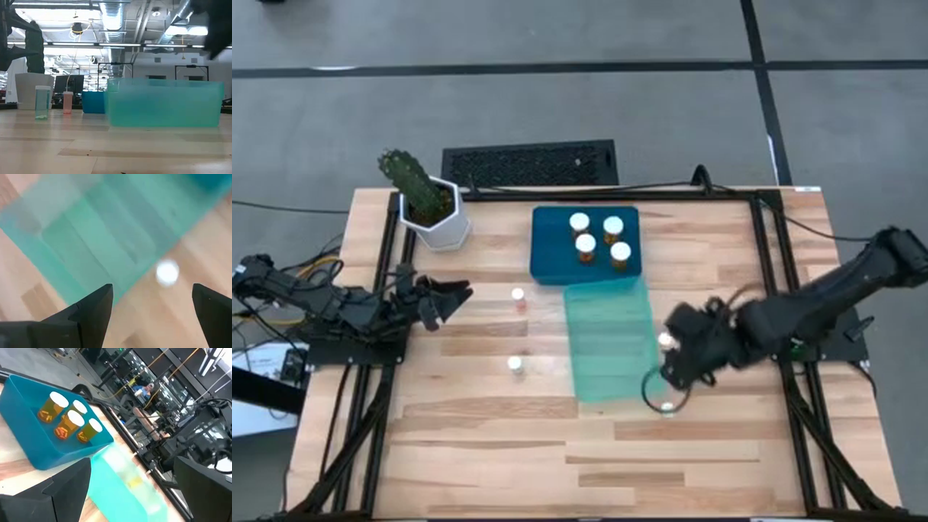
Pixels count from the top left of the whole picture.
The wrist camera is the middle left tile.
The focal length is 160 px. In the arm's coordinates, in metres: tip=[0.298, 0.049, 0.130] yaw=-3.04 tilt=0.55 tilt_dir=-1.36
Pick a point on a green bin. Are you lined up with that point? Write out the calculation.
Green bin: pixel (110, 227)
Going straight down, the gripper lands at: (148, 289)
Gap right in the image ≈ -0.064 m
Gap up in the image ≈ 0.106 m
Image right, in the arm's axes = (cos(yaw), sin(yaw)) = (cos(-3.04), sin(-3.04)) = (-0.995, -0.101)
Image up, in the arm's axes = (-sin(yaw), cos(yaw)) = (0.101, -0.995)
Move = gap right × image right + gap up × image up = -0.064 × (-0.995, -0.101) + 0.106 × (0.101, -0.995) = (0.074, -0.099) m
Goal = tip + move = (0.298, 0.049) + (0.074, -0.099) = (0.372, -0.050) m
Distance to move = √(0.074² + (-0.099)²) = 0.124 m
Lined up (within 0.02 m)? 0.124 ≥ 0.02, so no
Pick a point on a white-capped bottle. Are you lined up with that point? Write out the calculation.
White-capped bottle: pixel (166, 272)
Going straight down, the gripper lands at: (148, 289)
Gap right in the image ≈ 0.030 m
Gap up in the image ≈ 0.028 m
Image right, in the arm's axes = (cos(yaw), sin(yaw)) = (cos(-3.04), sin(-3.04)) = (-0.995, -0.101)
Image up, in the arm's axes = (-sin(yaw), cos(yaw)) = (0.101, -0.995)
Move = gap right × image right + gap up × image up = 0.030 × (-0.995, -0.101) + 0.028 × (0.101, -0.995) = (-0.027, -0.031) m
Goal = tip + move = (0.298, 0.049) + (-0.027, -0.031) = (0.271, 0.018) m
Distance to move = √((-0.027)² + (-0.031)²) = 0.041 m
Lined up (within 0.02 m)? 0.041 ≥ 0.02, so no
